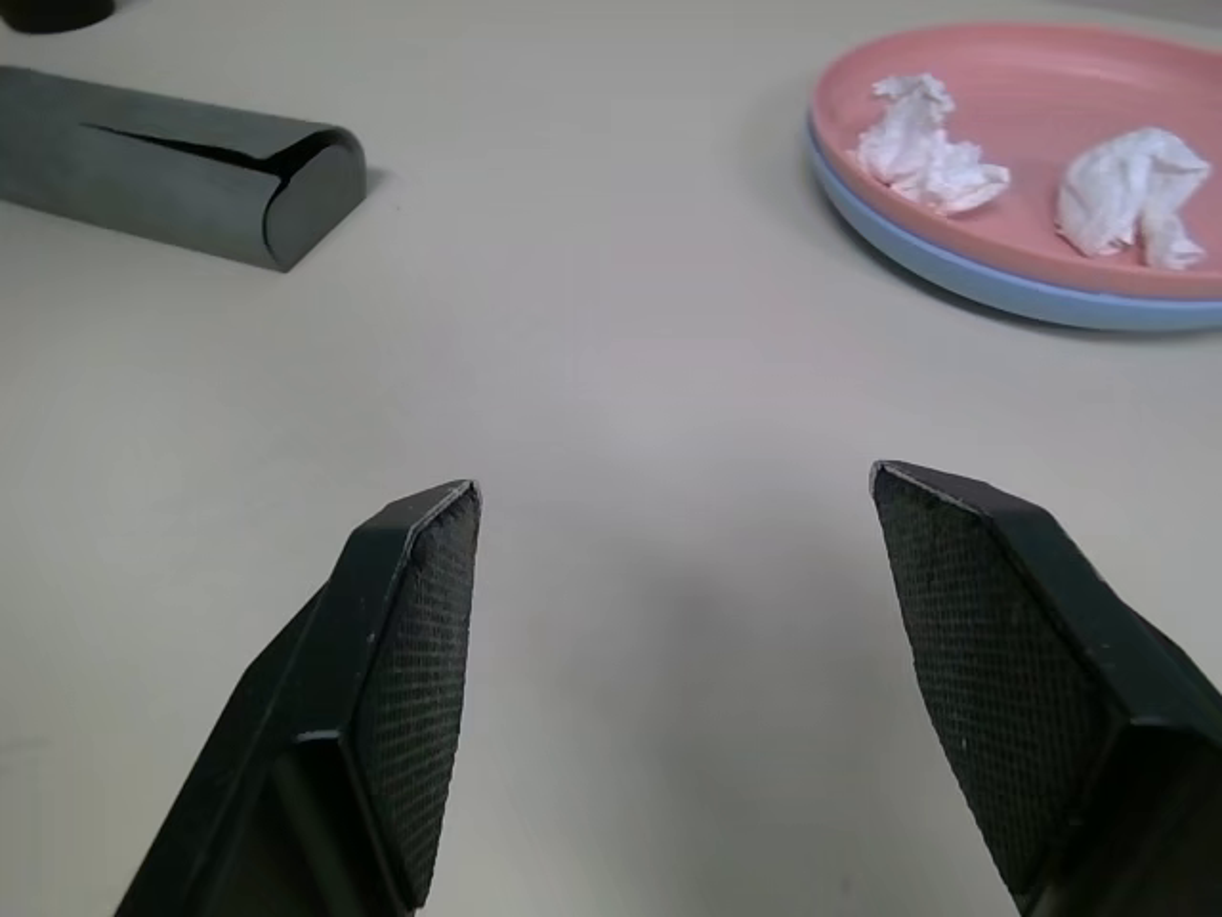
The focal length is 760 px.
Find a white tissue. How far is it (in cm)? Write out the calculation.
Position in the image: (1121, 195)
Opposite edges: (1129, 245), (1137, 130)
Apparent span = sqrt((1137 - 1129)^2 + (245 - 130)^2) = 115 px
Actual span ≈ 3.8 cm
Distance from the camera = focal length * actual span / apparent span = 760 * 3.8 / 115 = 25.1 cm
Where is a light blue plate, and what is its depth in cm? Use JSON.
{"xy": [995, 287], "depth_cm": 23.9}
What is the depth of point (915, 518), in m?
0.090
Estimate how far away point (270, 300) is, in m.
0.269
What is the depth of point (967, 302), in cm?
26.0
